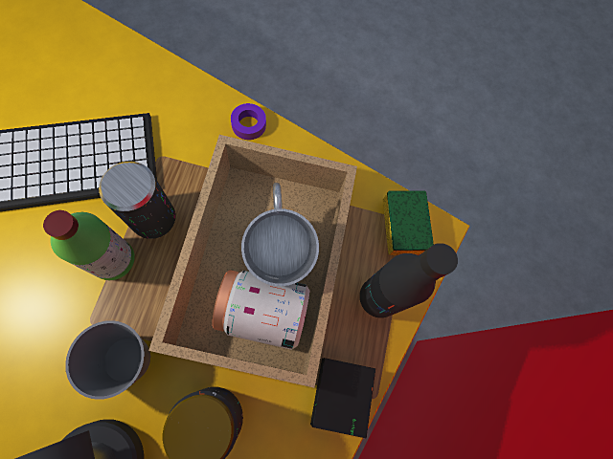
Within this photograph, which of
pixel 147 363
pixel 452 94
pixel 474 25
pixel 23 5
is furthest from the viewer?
pixel 474 25

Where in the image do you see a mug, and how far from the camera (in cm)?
(280,245), 57.7 cm

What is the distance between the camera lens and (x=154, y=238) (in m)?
0.595

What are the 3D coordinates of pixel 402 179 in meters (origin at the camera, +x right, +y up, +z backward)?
(0.404, 0.211, -1.719)

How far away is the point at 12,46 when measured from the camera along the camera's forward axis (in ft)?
2.238

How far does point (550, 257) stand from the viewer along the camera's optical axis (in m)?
1.662

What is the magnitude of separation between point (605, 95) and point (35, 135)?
2.320 metres

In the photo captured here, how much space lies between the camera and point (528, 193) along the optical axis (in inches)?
68.78

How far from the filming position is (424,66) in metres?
1.914

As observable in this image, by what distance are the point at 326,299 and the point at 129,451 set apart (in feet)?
0.959

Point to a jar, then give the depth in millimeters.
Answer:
(261, 310), 495 millimeters

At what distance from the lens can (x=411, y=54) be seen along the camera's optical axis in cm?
192.9

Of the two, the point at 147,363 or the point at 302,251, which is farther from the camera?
the point at 302,251

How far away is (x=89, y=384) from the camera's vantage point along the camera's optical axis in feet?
1.584

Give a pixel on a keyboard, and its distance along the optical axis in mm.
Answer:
[69, 159], 609 mm

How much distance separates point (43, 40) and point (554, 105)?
202.1 cm

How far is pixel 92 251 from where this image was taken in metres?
0.472

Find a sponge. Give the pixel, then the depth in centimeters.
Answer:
(407, 222), 60.5 centimeters

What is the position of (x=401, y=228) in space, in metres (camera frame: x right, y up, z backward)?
(0.140, 0.002, -0.602)

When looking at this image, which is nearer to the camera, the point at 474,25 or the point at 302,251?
the point at 302,251

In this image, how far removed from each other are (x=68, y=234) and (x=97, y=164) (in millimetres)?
209
